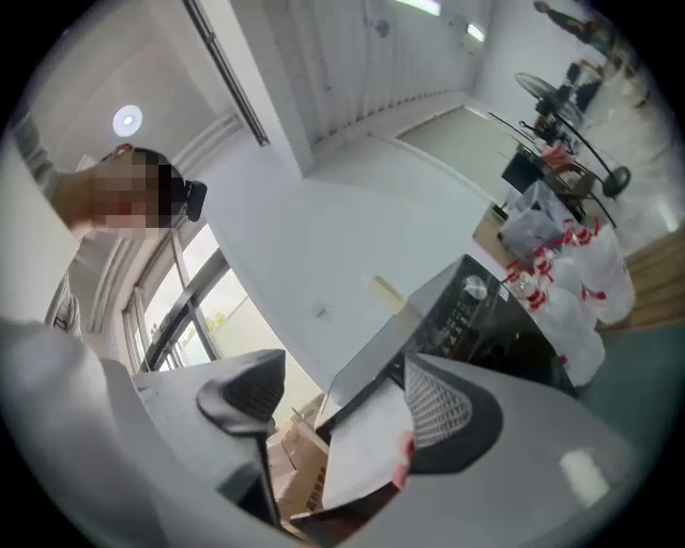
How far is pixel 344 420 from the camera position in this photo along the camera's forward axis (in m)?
0.265

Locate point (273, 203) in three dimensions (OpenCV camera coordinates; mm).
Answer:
(-721, -717, 1505)

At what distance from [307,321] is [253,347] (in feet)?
2.712

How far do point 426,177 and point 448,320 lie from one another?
5.557 ft

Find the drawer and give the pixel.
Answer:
(369,450)

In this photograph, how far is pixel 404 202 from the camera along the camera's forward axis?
1356 mm

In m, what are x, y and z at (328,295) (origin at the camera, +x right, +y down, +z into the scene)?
(-0.119, 0.162, 1.188)

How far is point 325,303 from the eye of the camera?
117.5 cm

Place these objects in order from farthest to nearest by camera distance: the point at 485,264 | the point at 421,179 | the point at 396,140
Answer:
1. the point at 396,140
2. the point at 421,179
3. the point at 485,264

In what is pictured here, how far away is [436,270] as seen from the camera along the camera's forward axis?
45.35 inches

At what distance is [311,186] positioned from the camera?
1.515m

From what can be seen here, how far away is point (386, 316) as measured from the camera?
3.608ft

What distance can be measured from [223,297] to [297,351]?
4.116ft

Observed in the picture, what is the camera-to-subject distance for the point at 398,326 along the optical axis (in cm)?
48.4

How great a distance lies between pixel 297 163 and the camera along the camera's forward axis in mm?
1383

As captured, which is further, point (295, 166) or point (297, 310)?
point (295, 166)

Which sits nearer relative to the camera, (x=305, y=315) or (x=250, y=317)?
(x=305, y=315)

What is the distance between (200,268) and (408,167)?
9.207ft
